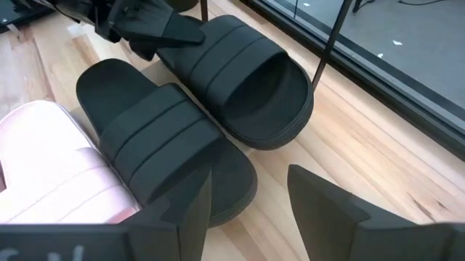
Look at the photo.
What's the physical length of the black slide seen at (257, 114)? Reply in plain English.
Looks like 12.2 centimetres.

For my lab report, what is the width of the black slide seen at (257, 114)? Reply in plain English.
Roughly 8.5 centimetres.

Estimate the camera's range to the black slide seen at (257, 114). Reply in plain English.
Approximately 22.3 centimetres.

